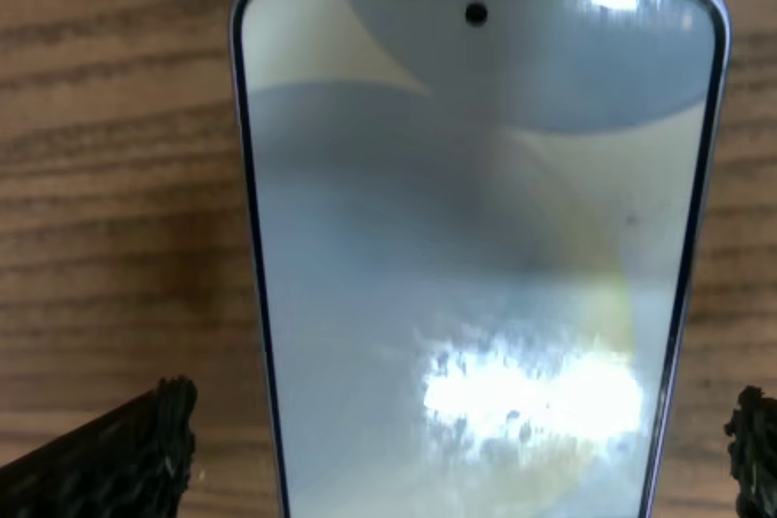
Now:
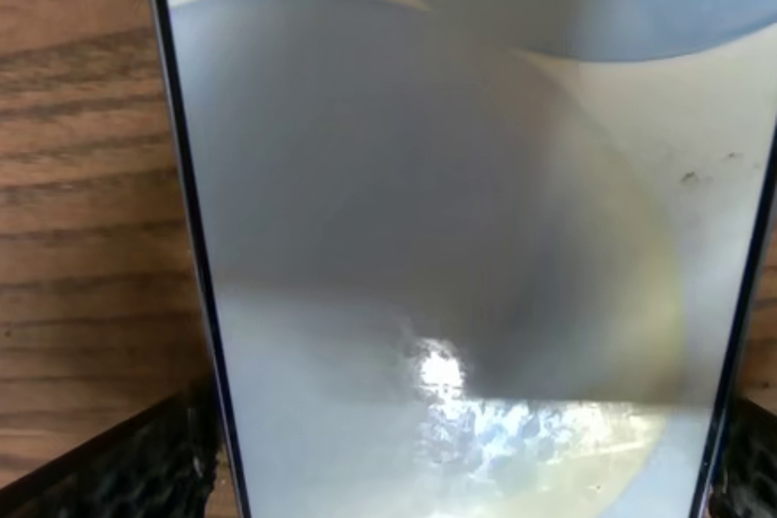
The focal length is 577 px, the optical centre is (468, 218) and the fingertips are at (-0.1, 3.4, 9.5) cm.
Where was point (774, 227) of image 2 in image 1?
[698, 257]
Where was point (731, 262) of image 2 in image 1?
[664, 284]
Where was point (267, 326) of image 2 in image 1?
[312, 333]
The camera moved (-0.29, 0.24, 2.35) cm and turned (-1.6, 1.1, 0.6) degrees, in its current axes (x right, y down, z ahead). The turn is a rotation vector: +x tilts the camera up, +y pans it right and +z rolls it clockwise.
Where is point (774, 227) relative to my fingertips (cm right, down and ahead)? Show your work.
Match in image 1: (698, 257)
Lens distortion: small
Corrected for the turn = (698, 257) rotated by (1.6, -1.1, -0.6) degrees = (685, 238)
Disparity in x = 685 - 774 = -89 px
Pixels from centre = 685 - 468 = 217 px
Depth = (focal length · move right - pixels from centre · move ahead) / disparity = (577 · (-0.29) - 217 · 2.35) / (-89) = (-167.33 - 509.95) / (-89) = -677.28 / (-89) = 7.6 cm
Right of the camera = (x - centre x) · depth / focal length = (774 - 468) · 7.6 / 577 = 4.0 cm
Down from the camera = (y - centre y) · depth / focal length = (227 - 218) · 7.6 / 577 = 0.1 cm
Offset = (right, down, depth) - fingertips = (4.0, 0.1, 7.6) - (-0.1, 3.4, 9.5) = (4.1, -3.3, -1.9) cm
Between the fingers? no
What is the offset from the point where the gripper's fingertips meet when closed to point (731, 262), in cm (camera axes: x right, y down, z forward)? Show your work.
Match in image 1: (664, 284)
Lens distortion: small
Corrected for the turn = (664, 284) rotated by (1.6, -1.1, -0.6) degrees = (652, 265)
Disparity in x = 652 - 731 = -79 px
Pixels from centre = 652 - 468 = 184 px
Depth = (focal length · move right - pixels from centre · move ahead) / disparity = (577 · (-0.29) - 184 · 2.35) / (-79) = (-167.33 - 432.4) / (-79) = -599.73 / (-79) = 7.6 cm
Right of the camera = (x - centre x) · depth / focal length = (731 - 468) · 7.6 / 577 = 3.5 cm
Down from the camera = (y - centre y) · depth / focal length = (262 - 218) · 7.6 / 577 = 0.6 cm
Offset = (right, down, depth) - fingertips = (3.5, 0.6, 7.6) - (-0.1, 3.4, 9.5) = (3.6, -2.8, -1.9) cm
Between the fingers? no
